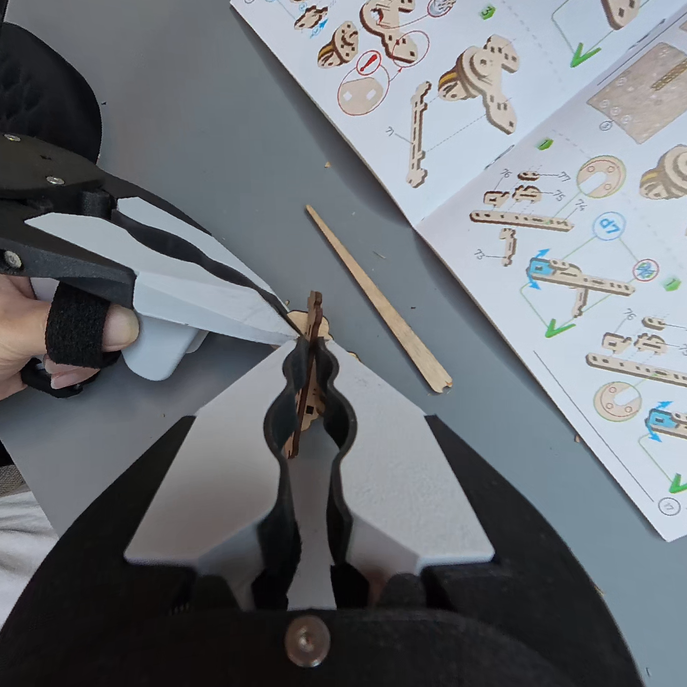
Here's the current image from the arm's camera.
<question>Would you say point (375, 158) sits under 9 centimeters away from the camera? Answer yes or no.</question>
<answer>no</answer>
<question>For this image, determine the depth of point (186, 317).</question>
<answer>Roughly 13.8 centimeters from the viewpoint.</answer>
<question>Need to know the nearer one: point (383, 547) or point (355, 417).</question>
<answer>Point (383, 547) is in front.</answer>
